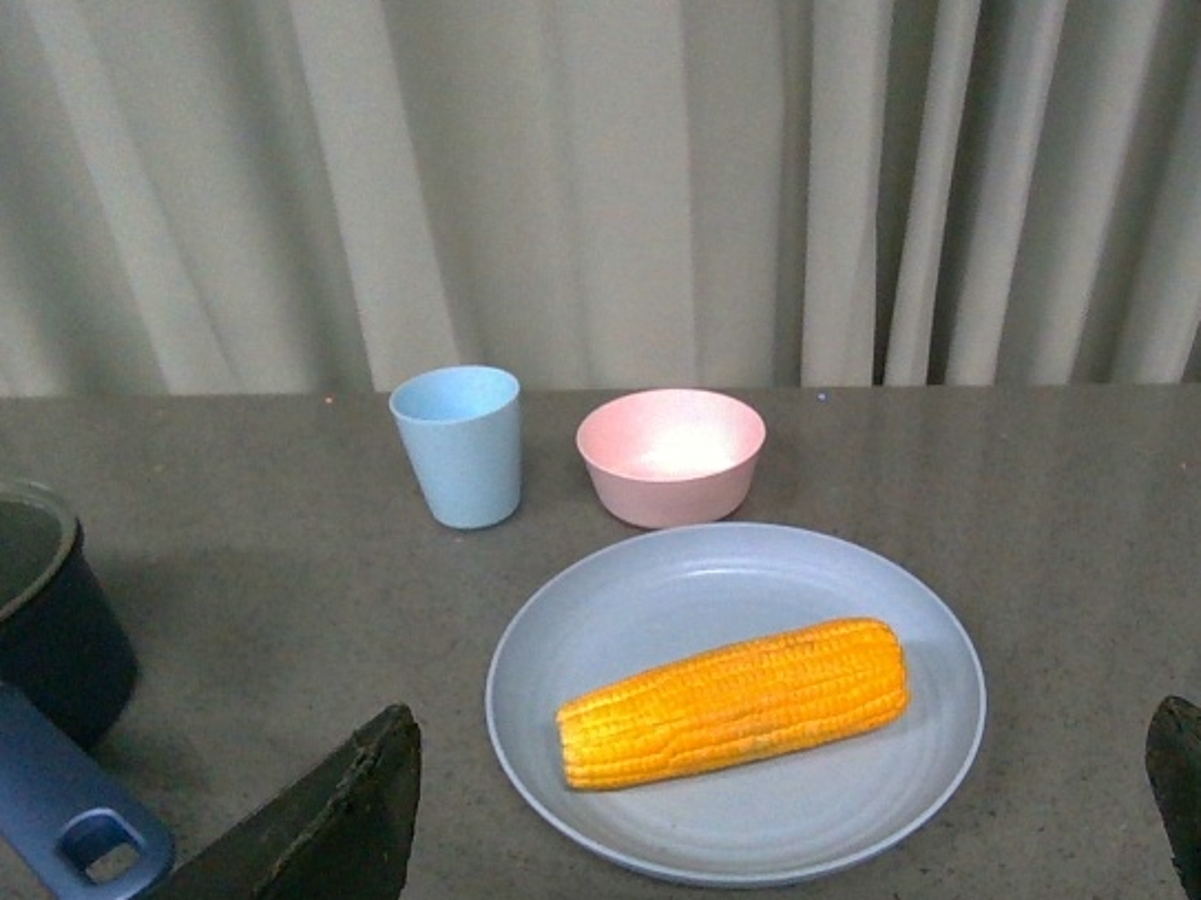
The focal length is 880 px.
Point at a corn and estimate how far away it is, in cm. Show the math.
Location: (803, 688)
Edges: (563, 745), (903, 664)
Apparent size = √((903 - 563)² + (745 - 664)²) = 350 px
Actual size ≈ 14.8 cm
Distance from the camera = focal length × actual size / apparent size = 880 × 14.8 / 350 = 37.2 cm
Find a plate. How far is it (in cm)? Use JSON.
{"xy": [660, 595], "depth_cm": 47.8}
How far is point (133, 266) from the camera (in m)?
0.66
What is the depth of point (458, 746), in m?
0.41
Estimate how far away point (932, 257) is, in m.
0.66
